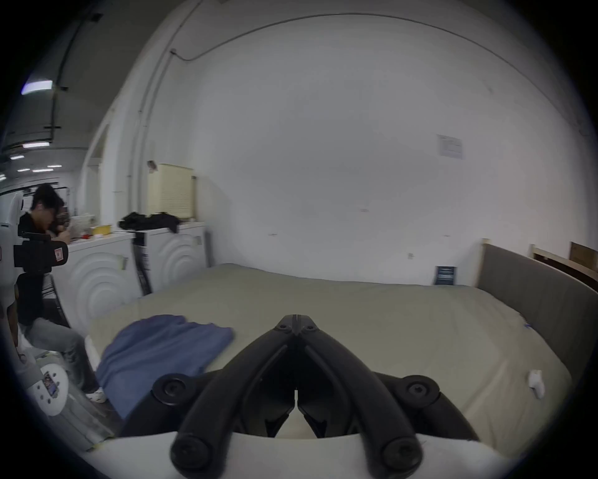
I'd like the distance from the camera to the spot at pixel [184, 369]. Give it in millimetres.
roughly 350 mm
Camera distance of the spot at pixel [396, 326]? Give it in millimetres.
roughly 596 mm
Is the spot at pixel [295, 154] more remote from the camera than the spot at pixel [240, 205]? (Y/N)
N
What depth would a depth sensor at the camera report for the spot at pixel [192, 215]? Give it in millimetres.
roughly 1438 mm
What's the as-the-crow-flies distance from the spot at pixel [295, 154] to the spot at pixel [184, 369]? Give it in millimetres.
roughly 1312 mm
